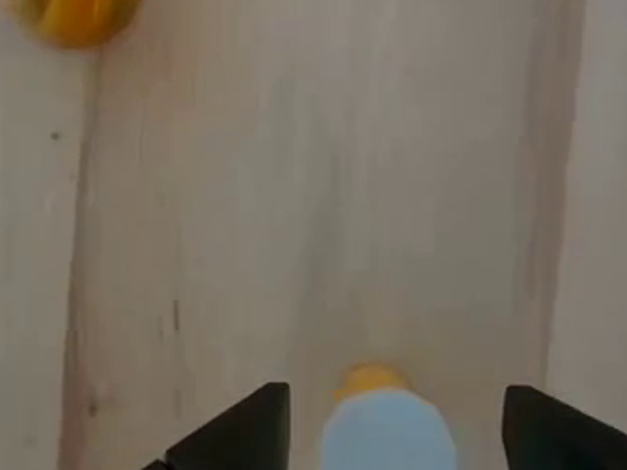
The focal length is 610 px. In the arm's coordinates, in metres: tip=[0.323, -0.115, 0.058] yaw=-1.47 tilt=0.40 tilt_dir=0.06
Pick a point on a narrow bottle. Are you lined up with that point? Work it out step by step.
Narrow bottle: at (385, 461)
Going straight down, the gripper lands at: (399, 412)
Offset right in the picture ~ -0.003 m
Offset up in the picture ~ -0.010 m
Picture right, in the arm's axes = (cos(yaw), sin(yaw)) = (cos(-1.47), sin(-1.47)) = (0.101, -0.995)
Picture up, in the arm's axes = (-sin(yaw), cos(yaw)) = (0.995, 0.101)
Move = offset right * picture right + offset up * picture up = -0.003 * (0.101, -0.995) + (-0.010) * (0.995, 0.101) = (-0.010, 0.002) m
Target = tip + move = (0.323, -0.115) + (-0.010, 0.002) = (0.313, -0.113) m
Length of the move = sqrt((-0.010)**2 + 0.002**2) = 0.010 m
Lined up (within 0.02 m)? 0.010 < 0.02, so yes
